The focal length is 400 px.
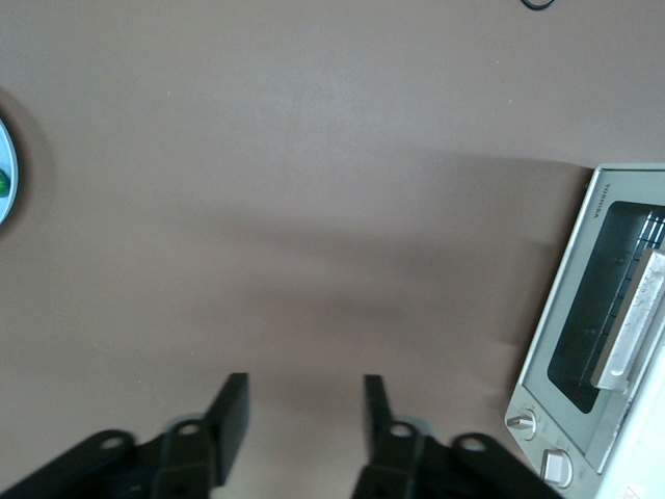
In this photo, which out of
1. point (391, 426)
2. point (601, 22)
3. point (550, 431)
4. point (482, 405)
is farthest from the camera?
point (482, 405)

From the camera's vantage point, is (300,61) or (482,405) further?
(482,405)

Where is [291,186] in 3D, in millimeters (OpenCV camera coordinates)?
(-58, -81, 508)

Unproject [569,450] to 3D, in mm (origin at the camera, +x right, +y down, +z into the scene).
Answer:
(242, 209, 413)

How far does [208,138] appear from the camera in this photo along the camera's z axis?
49.3cm

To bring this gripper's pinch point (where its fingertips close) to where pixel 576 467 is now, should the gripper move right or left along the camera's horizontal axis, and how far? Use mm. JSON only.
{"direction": "right", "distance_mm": 251}

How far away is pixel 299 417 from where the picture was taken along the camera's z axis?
573 millimetres

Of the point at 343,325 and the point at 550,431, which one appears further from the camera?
the point at 343,325

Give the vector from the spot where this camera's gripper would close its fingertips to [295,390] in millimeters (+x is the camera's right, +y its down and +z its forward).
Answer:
(-49, 145, 410)

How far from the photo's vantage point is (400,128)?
497 mm

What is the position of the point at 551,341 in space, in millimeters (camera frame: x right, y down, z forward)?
(269, 115, 500)

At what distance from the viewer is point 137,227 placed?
0.512 metres

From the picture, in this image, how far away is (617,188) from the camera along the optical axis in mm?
441

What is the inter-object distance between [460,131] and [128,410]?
1.938 feet

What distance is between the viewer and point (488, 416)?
580mm

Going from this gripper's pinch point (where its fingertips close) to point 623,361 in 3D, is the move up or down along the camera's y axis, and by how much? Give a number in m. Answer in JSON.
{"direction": "down", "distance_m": 0.047}

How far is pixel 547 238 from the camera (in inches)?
20.83

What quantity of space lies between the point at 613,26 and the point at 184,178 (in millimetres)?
557

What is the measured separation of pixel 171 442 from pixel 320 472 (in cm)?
56.8

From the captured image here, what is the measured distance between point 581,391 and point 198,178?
0.505 metres

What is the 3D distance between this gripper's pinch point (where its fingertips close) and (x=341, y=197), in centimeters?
37.8

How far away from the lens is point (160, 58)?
473mm

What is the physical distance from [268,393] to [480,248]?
354 mm

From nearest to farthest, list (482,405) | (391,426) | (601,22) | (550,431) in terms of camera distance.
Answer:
(391,426)
(550,431)
(601,22)
(482,405)

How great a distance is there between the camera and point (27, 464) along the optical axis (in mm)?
577

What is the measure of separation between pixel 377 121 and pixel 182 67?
0.799ft
